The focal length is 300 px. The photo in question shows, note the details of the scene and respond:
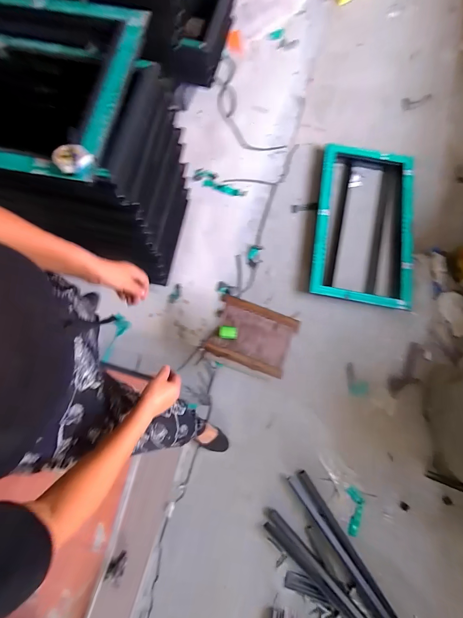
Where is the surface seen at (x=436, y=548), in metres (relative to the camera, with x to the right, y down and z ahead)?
(0.858, 1.002, 1.238)

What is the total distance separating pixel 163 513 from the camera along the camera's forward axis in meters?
1.229

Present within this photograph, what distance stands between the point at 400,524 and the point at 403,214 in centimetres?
146.8

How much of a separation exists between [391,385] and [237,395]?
72.0 cm

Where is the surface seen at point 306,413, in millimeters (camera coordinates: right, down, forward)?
(347, 481, 1365)

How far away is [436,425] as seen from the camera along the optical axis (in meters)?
1.277

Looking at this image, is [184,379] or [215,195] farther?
[215,195]

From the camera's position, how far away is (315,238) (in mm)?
1449

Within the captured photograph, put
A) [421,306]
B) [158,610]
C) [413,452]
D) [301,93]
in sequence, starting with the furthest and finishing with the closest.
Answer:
[301,93] > [421,306] > [413,452] > [158,610]

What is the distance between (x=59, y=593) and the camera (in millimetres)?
1120

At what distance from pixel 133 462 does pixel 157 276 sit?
791mm

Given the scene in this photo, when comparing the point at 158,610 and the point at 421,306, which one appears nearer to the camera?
the point at 158,610

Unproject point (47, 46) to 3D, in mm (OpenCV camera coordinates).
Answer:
(-565, -806, 909)

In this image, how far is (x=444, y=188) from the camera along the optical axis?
168.9 cm

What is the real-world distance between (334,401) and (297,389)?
177 millimetres

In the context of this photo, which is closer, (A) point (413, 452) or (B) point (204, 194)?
(A) point (413, 452)

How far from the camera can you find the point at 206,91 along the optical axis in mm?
1695

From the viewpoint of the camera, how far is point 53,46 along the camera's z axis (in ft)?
2.969

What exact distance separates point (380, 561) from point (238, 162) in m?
2.020

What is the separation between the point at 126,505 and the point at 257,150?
1880 millimetres

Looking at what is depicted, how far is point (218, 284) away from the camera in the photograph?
4.811ft

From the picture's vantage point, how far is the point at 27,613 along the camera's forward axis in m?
1.085

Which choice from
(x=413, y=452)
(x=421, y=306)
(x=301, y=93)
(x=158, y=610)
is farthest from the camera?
(x=301, y=93)
